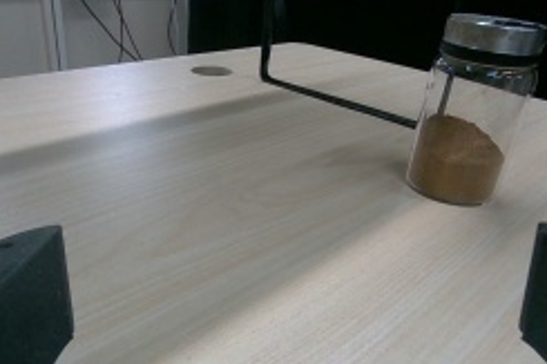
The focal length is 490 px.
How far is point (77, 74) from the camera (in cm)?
51.9
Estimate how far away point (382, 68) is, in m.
0.65
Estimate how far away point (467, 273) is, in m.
0.24
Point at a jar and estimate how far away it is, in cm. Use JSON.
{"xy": [481, 81], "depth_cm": 27.1}
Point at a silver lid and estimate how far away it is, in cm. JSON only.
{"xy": [481, 32], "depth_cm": 26.0}
